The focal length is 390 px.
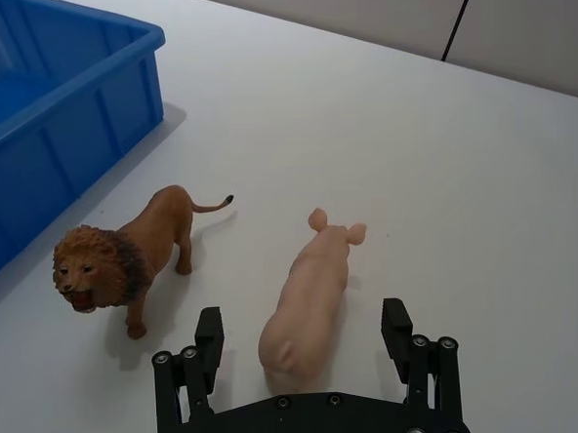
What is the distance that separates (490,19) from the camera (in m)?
0.410

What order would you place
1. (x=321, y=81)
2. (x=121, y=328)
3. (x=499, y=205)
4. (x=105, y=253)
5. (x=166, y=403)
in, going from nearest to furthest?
(x=166, y=403)
(x=105, y=253)
(x=121, y=328)
(x=499, y=205)
(x=321, y=81)

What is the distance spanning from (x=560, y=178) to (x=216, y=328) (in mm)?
317

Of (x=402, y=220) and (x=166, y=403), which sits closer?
(x=166, y=403)

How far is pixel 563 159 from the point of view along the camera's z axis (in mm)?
341

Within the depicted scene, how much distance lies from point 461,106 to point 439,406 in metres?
0.333

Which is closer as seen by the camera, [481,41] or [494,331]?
[494,331]

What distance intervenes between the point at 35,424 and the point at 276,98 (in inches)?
11.71

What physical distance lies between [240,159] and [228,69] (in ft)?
0.463

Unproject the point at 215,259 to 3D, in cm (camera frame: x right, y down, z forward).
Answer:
(-4.5, 2.6, 23.4)

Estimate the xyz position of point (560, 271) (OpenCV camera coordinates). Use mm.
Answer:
(181, 37, 253)

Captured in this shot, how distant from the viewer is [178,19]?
46.2cm

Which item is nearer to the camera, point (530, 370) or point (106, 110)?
point (530, 370)

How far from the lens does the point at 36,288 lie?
0.210m

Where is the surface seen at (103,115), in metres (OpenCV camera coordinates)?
(-0.120, -0.066, 0.249)

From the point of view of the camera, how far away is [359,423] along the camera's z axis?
103 mm

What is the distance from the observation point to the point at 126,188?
267 mm

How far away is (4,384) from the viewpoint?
176mm

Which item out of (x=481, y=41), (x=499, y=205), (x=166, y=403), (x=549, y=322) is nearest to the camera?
(x=166, y=403)

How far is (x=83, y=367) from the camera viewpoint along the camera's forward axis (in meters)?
0.184

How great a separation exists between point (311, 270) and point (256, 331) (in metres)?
0.048

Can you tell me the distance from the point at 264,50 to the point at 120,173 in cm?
23.4

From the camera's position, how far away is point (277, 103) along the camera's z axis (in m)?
0.357
